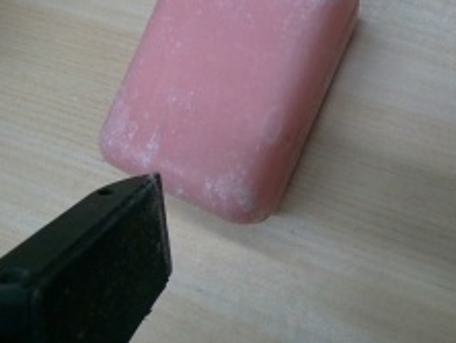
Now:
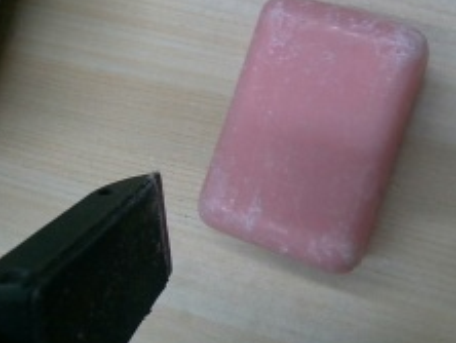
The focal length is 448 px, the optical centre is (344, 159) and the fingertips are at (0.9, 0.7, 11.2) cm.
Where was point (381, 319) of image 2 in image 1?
[290, 282]
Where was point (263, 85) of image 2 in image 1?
[175, 16]
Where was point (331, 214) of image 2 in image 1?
[230, 156]
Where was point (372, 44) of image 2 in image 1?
out of view
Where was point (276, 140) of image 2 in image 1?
[181, 74]
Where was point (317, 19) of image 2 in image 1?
out of view
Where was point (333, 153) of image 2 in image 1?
[238, 90]
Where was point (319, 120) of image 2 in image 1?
[227, 55]
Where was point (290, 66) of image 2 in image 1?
out of view
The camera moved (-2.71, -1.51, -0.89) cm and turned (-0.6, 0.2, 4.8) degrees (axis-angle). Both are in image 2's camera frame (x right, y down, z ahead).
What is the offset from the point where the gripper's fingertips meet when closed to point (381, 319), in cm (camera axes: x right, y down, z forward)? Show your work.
Match in image 1: (290, 282)
Lens distortion: small
Corrected for the turn = (290, 282) rotated by (0.6, -0.2, -4.8) degrees = (299, 281)
Parallax in x = 299 - 381 = -82 px
Pixels from centre = 299 - 344 = -45 px
Depth = (focal length * move right - pixels from centre * move ahead) / parallax = (448 * (-2.71) - (-45) * (-0.89)) / (-82) = (-1214.08 - 40.05) / (-82) = -1254.13 / (-82) = 15.3 cm
Right of the camera = (x - centre x) * depth / focal length = (381 - 344) * 15.3 / 448 = 1.3 cm
Down from the camera = (y - centre y) * depth / focal length = (319 - 159) * 15.3 / 448 = 5.5 cm
Offset = (right, down, depth) - fingertips = (1.3, 5.5, 15.3) - (0.9, 0.7, 11.2) = (0.4, 4.8, 4.1) cm
If I closed now, would that point be between the fingertips? no
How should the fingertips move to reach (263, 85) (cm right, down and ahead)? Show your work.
Match in image 1: (175, 16)
Lens distortion: small
Corrected for the turn = (175, 16) rotated by (0.6, -0.2, -4.8) degrees = (161, 25)
Parallax in x = 161 - 263 = -102 px
Pixels from centre = 161 - 344 = -183 px
Depth = (focal length * move right - pixels from centre * move ahead) / parallax = (448 * (-2.71) - (-183) * (-0.89)) / (-102) = (-1214.08 - 162.87) / (-102) = -1376.95 / (-102) = 13.5 cm
Right of the camera = (x - centre x) * depth / focal length = (263 - 344) * 13.5 / 448 = -2.4 cm
Down from the camera = (y - centre y) * depth / focal length = (85 - 159) * 13.5 / 448 = -2.2 cm
Offset = (right, down, depth) - fingertips = (-2.4, -2.2, 13.5) - (0.9, 0.7, 11.2) = (-3.3, -2.9, 2.3) cm
If I closed now, would that point be between the fingertips? no
